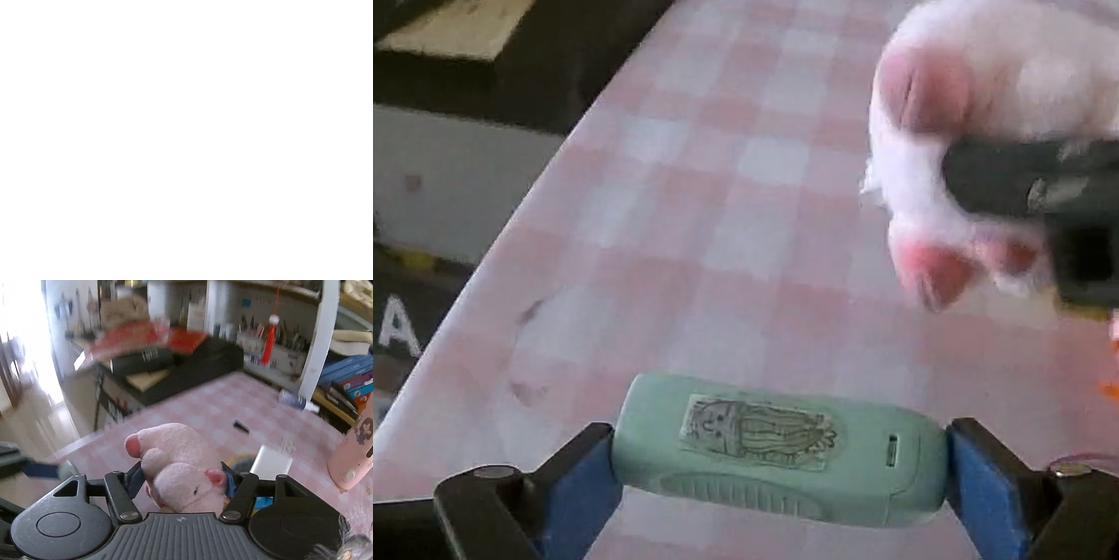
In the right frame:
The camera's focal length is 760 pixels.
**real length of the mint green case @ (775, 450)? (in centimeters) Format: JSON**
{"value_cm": 6.2}

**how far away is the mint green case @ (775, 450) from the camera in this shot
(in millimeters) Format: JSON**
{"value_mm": 131}

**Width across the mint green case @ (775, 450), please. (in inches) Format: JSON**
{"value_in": 0.9}

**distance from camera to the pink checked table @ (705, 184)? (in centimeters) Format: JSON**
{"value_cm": 30.4}

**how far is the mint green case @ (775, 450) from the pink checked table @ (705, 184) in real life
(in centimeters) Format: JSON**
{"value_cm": 18.7}

